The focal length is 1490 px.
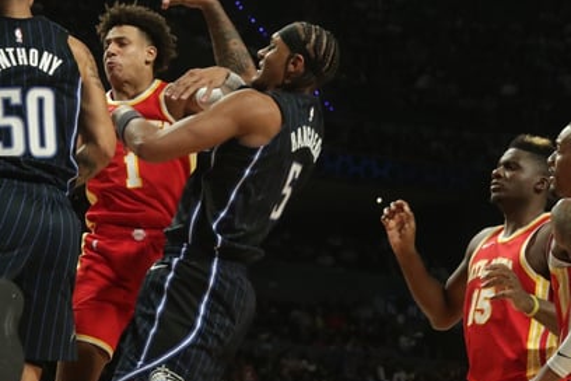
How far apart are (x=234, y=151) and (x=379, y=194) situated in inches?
763

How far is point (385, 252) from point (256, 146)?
64.3 feet

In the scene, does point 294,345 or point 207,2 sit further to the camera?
point 294,345

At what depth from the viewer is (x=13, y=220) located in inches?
191

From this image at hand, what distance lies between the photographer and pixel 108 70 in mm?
6463

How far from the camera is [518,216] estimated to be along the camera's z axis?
20.9ft

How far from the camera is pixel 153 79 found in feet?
22.1

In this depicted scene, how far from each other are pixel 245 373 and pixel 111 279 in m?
14.1

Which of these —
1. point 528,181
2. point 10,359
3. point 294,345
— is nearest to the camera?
point 10,359

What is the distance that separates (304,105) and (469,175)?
1856 centimetres

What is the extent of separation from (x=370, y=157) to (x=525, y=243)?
56.9 feet

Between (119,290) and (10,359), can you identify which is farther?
(119,290)

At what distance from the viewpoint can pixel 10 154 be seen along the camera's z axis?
4.94 meters

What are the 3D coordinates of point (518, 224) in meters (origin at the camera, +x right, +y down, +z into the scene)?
(0.98, 0.14, 6.35)

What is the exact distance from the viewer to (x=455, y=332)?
907 inches

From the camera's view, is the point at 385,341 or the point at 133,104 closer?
the point at 133,104

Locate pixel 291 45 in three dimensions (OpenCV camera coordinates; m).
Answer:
(0.02, -0.53, 5.48)

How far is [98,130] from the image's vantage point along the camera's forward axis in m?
5.24

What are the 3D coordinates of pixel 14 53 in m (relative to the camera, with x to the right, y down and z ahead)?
(-0.90, -0.46, 4.95)

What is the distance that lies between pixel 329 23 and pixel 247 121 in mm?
20265

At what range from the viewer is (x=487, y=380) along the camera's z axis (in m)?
6.15

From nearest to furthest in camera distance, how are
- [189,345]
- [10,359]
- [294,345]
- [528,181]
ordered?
[10,359] < [189,345] < [528,181] < [294,345]

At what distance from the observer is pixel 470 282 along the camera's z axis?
632cm
